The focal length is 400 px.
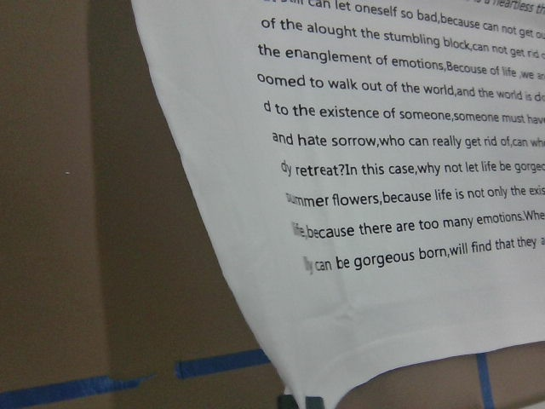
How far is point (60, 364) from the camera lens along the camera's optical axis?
0.221 metres

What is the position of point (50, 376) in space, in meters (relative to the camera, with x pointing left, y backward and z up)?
(0.123, -0.218, -0.094)

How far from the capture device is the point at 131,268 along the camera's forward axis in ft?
0.786

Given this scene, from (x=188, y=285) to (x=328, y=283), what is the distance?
9.3 centimetres

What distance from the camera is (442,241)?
298 millimetres

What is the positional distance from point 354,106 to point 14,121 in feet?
0.732

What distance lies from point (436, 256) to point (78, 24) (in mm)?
294

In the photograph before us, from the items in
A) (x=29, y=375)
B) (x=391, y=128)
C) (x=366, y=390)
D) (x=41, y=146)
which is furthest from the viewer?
(x=391, y=128)

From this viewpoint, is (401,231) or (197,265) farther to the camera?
(401,231)

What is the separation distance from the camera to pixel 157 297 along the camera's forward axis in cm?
24.2

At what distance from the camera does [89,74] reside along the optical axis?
251 millimetres

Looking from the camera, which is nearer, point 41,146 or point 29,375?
point 29,375

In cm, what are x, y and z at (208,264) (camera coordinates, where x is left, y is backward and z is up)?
(4.1, -25.3, -3.7)

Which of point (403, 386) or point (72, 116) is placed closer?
point (72, 116)

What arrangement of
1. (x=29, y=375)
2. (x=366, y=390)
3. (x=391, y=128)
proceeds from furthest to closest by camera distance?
(x=391, y=128) > (x=366, y=390) > (x=29, y=375)

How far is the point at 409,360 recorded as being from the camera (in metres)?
0.282

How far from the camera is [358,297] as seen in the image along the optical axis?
274 mm

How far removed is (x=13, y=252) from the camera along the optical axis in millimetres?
223

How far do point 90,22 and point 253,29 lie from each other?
0.108 metres

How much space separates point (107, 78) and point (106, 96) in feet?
0.040

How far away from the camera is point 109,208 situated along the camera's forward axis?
0.241 m

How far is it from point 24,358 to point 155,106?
16.6 cm

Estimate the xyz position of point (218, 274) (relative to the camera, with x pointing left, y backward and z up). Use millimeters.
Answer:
(35, -254, -44)
